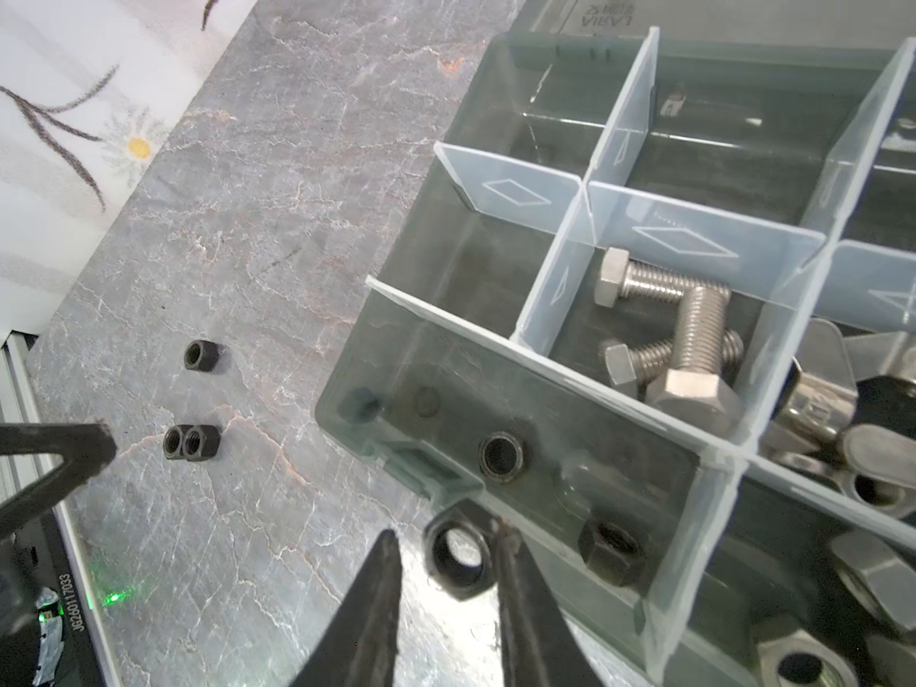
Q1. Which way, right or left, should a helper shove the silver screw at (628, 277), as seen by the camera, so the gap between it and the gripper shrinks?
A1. left

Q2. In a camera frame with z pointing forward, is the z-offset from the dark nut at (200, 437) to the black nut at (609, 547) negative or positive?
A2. negative

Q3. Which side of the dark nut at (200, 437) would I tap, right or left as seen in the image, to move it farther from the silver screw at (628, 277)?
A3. right

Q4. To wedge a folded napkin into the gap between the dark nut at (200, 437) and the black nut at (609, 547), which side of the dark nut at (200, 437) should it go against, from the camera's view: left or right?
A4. right

